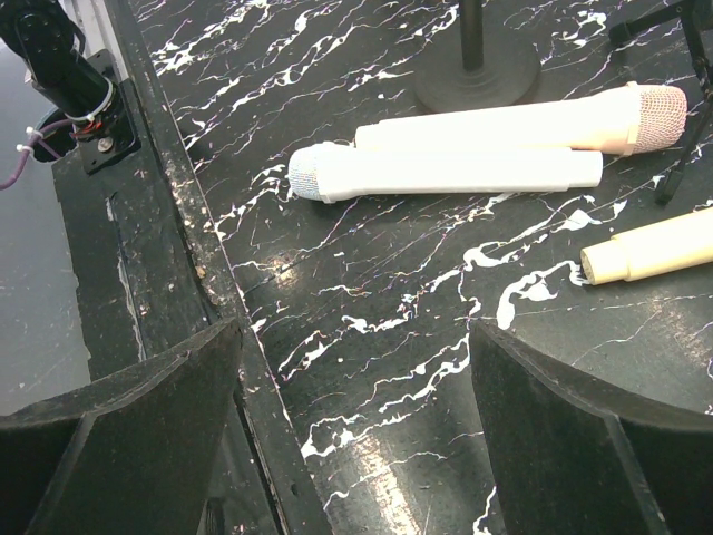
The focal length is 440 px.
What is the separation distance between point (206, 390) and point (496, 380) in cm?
7.8

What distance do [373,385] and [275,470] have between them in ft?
0.307

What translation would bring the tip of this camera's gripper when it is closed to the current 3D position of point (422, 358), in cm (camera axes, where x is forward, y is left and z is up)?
(15.9, -4.8, -4.1)

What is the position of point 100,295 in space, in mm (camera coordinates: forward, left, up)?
(413, 244, -23)

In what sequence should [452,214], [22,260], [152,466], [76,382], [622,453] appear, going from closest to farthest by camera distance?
[622,453] → [152,466] → [452,214] → [76,382] → [22,260]

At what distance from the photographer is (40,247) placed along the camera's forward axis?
463 millimetres

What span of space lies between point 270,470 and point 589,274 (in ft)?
0.850

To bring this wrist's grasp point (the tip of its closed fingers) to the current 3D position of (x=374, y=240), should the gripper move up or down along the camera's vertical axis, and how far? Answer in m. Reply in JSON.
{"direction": "up", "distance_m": 0.045}

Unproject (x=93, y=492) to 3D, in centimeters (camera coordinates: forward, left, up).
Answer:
(6.6, 4.1, -3.4)

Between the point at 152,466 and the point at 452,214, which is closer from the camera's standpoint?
the point at 152,466

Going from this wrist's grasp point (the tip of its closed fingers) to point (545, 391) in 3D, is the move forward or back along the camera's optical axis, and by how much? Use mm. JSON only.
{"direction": "back", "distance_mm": 60}

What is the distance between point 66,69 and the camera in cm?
44.9

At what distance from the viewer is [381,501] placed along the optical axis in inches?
11.05

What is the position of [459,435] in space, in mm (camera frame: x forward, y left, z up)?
(283, -67, -106)

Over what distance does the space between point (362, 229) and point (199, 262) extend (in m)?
0.162

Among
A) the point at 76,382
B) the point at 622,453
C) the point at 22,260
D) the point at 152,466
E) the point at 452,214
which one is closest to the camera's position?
the point at 622,453

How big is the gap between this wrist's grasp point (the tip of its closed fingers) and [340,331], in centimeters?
18.5

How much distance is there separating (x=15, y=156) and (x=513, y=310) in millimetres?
612

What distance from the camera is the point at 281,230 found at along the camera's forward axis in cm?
38.4

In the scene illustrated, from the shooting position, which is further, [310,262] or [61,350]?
[61,350]

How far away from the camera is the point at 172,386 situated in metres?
0.094

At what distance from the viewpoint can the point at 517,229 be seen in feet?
1.064

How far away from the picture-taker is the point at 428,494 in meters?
0.275

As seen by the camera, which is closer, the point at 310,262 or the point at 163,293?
the point at 310,262

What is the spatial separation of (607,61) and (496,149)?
0.136 meters

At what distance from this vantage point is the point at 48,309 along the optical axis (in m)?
0.426

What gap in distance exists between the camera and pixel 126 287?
409mm
